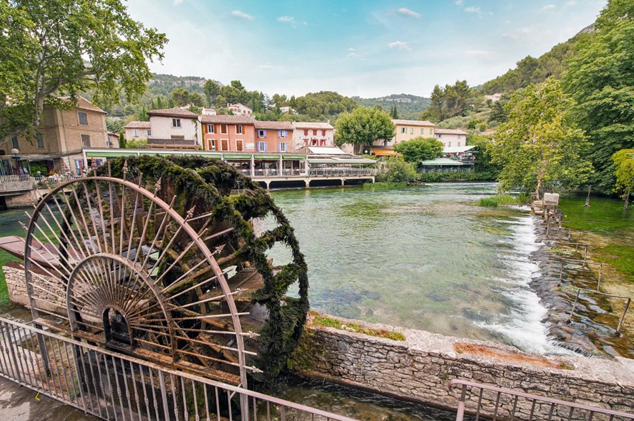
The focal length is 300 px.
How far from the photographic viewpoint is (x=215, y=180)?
18.0 feet

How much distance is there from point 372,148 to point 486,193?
81.6 feet

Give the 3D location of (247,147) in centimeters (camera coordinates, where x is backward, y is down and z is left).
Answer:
(-3819, -816, 902)

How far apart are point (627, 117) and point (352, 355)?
2648 centimetres

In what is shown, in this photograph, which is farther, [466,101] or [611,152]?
[466,101]

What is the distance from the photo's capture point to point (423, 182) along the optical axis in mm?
38125

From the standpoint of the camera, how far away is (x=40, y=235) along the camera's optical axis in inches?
506

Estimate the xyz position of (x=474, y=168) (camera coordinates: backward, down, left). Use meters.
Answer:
(-42.59, -6.12, -22.78)

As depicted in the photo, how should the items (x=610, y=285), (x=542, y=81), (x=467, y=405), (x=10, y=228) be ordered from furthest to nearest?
(x=542, y=81), (x=10, y=228), (x=610, y=285), (x=467, y=405)

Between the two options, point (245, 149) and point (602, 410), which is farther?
point (245, 149)

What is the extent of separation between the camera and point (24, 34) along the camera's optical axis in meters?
14.2

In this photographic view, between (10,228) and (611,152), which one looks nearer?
(10,228)

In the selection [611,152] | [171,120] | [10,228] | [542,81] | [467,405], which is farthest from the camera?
[542,81]

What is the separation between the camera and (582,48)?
2547cm

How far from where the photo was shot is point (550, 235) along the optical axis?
12469 millimetres

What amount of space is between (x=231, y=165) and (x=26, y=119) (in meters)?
19.0

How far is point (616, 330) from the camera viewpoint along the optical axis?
622 centimetres

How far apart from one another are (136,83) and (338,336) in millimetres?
20774

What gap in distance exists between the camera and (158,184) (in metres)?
3.59

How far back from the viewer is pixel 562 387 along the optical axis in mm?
4145

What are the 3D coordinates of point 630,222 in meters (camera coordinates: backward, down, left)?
(-15.00, 0.59, -15.96)

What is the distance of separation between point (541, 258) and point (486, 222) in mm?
6678

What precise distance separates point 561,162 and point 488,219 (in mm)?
8457
